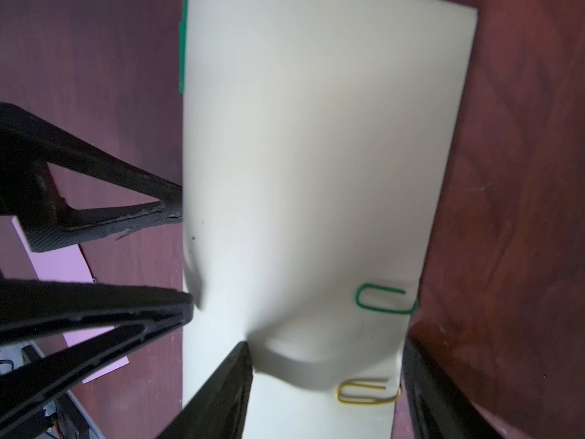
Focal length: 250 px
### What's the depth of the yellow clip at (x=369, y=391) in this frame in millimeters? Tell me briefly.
104 millimeters.

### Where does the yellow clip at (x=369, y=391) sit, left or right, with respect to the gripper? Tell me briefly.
Right, I think.

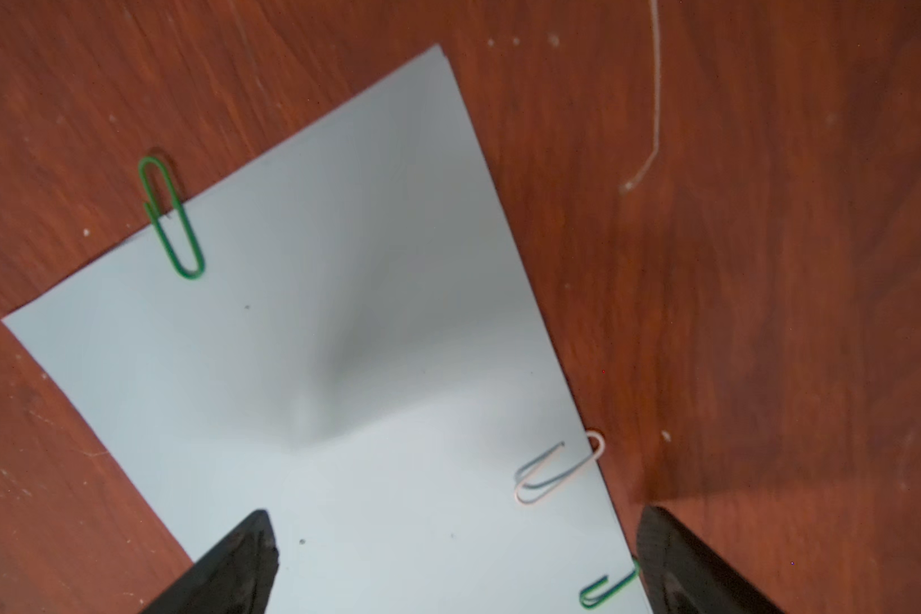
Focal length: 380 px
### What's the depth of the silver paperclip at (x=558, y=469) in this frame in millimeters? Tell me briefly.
105 millimeters.

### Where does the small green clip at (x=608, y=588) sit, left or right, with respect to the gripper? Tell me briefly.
Right, I think.

